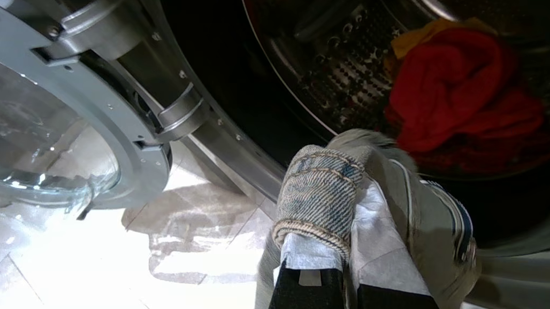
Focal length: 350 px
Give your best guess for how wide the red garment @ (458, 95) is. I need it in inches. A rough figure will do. Something like 8 in.
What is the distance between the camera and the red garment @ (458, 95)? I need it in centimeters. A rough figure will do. About 55 cm from the camera.
